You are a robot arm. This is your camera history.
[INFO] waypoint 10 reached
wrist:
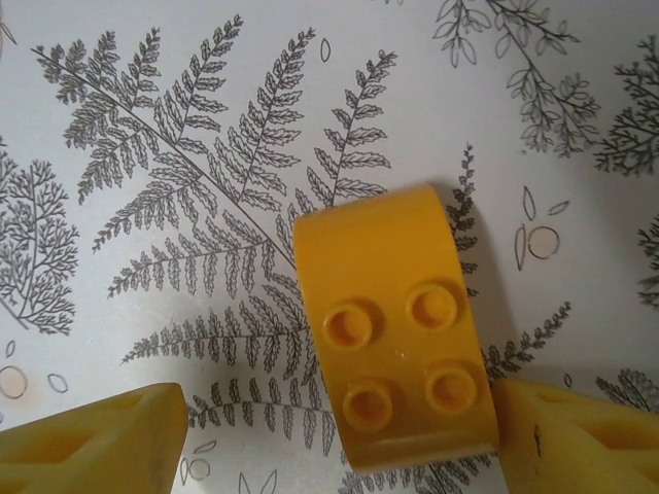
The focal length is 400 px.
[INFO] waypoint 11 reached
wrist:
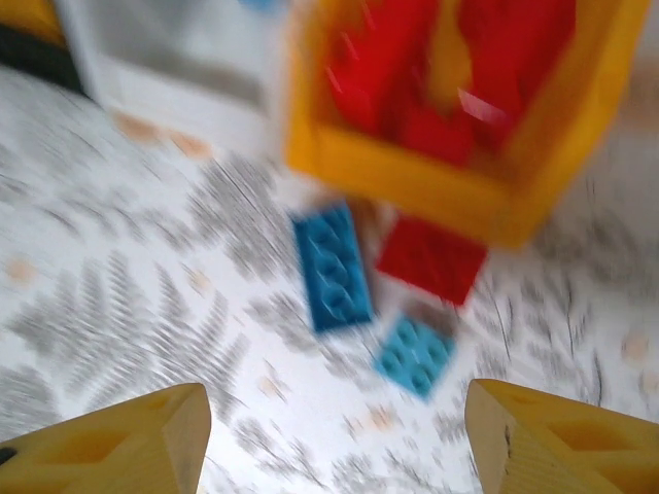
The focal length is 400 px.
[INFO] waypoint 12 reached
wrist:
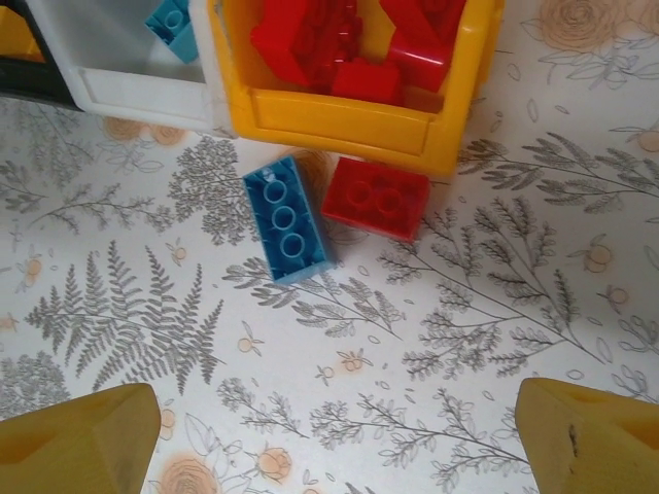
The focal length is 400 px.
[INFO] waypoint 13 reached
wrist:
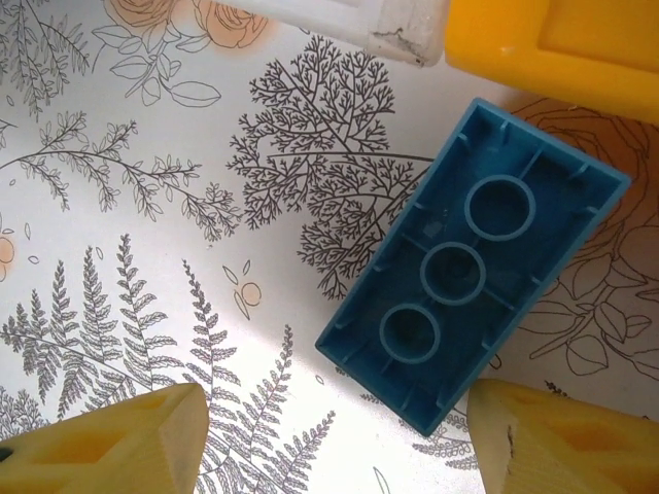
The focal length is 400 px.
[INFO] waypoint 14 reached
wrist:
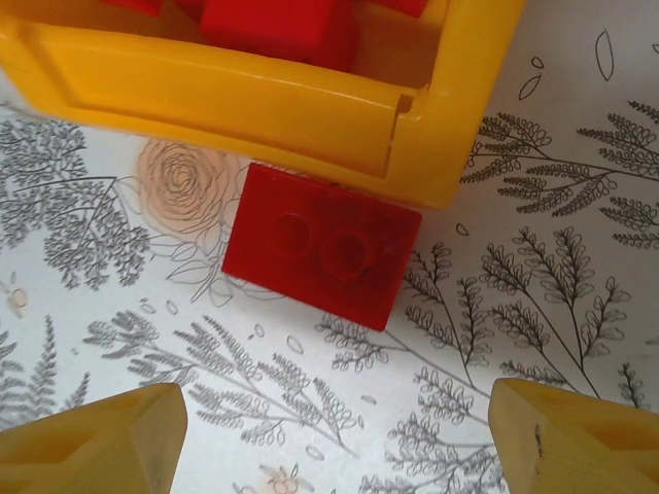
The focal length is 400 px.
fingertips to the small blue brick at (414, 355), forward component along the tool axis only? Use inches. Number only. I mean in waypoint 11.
3

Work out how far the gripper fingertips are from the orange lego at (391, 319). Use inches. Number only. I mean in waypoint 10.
1

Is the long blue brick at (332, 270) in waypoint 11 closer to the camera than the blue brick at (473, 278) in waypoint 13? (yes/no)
no

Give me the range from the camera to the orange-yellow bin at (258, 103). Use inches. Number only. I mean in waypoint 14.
3

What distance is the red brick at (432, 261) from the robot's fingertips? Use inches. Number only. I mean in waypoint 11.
5

